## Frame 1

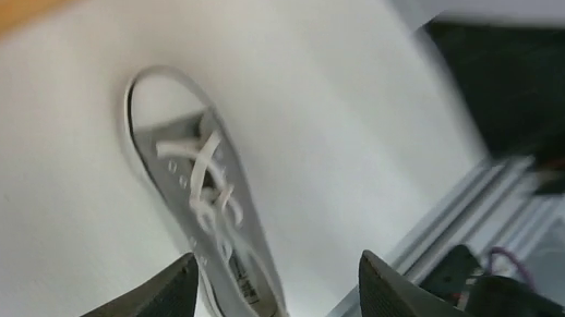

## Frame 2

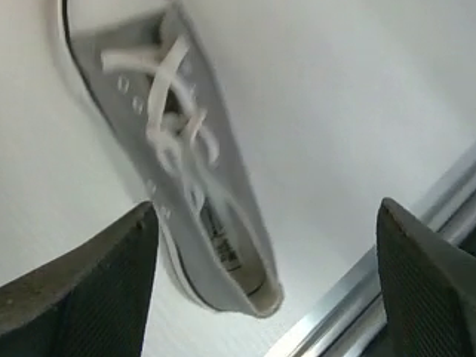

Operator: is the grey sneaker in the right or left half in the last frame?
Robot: left
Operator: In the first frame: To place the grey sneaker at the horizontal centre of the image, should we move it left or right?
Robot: right
